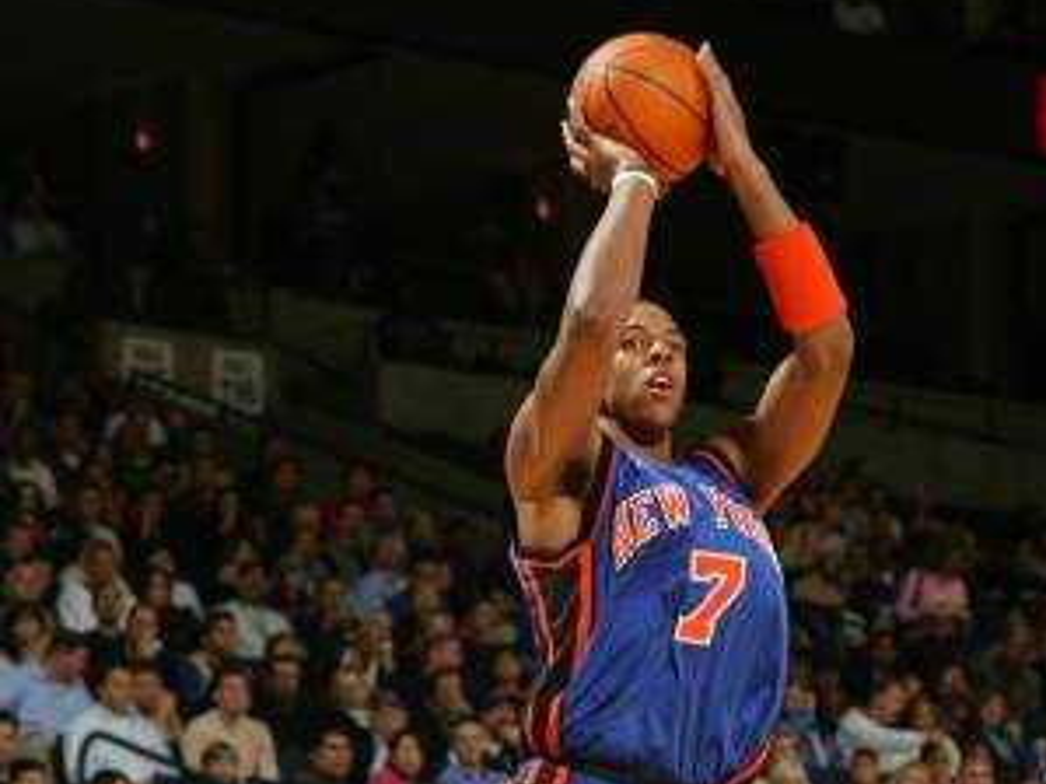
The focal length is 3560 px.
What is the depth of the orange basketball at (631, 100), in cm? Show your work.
Edge pixels: (663, 34), (663, 186)
Physical size ~ 27.2 cm
Size in pixels = 186 - 34 = 152 px
Distance from the camera = focal length * physical size / size in pixels = 3560 * 27.2 / 152 = 637.1 cm
